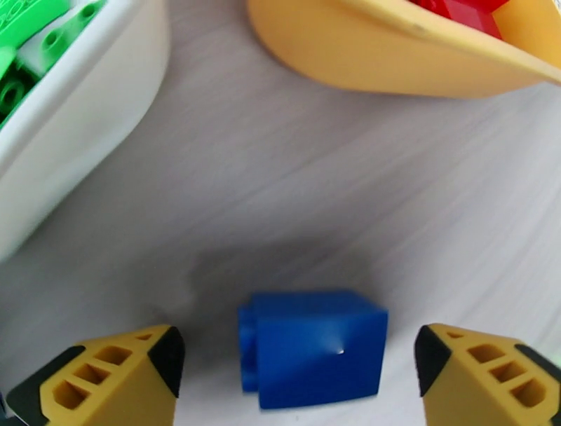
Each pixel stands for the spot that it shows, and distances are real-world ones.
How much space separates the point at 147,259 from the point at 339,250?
2.69 inches

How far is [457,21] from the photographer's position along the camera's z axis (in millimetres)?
88

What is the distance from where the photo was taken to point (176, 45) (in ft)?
0.318

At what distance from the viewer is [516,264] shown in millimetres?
128

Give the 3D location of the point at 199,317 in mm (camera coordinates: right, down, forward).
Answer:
(-31, 38, 95)

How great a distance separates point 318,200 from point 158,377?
0.268 feet

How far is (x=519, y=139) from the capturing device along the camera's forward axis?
13.4 centimetres

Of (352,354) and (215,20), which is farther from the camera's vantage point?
(215,20)

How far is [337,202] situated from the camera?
10.7 cm

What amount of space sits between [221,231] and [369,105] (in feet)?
0.247

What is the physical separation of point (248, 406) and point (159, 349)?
0.154ft

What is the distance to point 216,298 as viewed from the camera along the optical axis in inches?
3.79

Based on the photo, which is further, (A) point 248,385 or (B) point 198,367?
(B) point 198,367

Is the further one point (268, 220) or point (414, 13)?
point (268, 220)

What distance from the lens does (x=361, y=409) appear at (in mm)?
105

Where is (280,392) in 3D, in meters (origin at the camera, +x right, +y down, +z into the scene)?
(-0.002, 0.050, 0.068)

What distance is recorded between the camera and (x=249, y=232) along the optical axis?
0.327 ft

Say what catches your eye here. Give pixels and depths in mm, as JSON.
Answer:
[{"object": "white tub", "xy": [84, 134], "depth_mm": 61}, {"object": "blue brick", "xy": [311, 347], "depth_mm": 70}]
